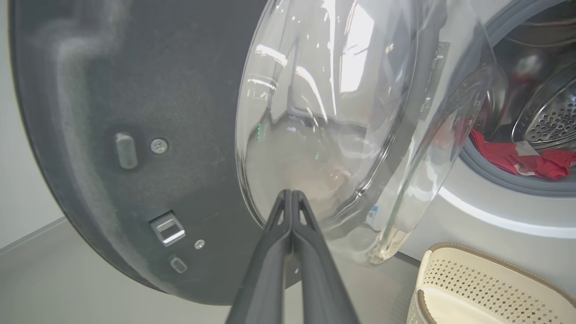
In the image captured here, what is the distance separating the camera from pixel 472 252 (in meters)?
0.46

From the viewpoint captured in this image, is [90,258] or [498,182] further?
[90,258]

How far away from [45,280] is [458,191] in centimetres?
97.3

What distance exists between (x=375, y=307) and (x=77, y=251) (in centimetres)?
79.0

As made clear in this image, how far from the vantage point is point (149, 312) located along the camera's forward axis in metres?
0.47

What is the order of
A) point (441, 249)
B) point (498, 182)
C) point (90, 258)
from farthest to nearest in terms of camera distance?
point (90, 258) → point (441, 249) → point (498, 182)

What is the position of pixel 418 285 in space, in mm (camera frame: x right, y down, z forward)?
(237, 208, 396)

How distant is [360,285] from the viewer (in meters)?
0.54

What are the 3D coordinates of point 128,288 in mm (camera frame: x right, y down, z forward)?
(-387, 280, 515)

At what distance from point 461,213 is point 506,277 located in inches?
6.57

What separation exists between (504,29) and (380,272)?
21.68 inches

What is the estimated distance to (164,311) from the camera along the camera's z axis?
477 millimetres

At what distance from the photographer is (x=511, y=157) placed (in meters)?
0.40

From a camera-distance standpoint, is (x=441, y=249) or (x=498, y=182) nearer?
(x=498, y=182)

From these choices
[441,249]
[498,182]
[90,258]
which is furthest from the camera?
[90,258]

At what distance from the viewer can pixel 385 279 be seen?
0.55 meters

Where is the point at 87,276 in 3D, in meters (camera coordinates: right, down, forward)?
(-0.504, 0.261, 0.526)

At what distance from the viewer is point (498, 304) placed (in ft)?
1.51

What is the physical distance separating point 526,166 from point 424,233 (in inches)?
9.24

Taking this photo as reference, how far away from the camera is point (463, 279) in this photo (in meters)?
0.49

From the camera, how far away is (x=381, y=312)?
0.49m

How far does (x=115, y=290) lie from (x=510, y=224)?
865 millimetres

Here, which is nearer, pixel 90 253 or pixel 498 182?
pixel 498 182
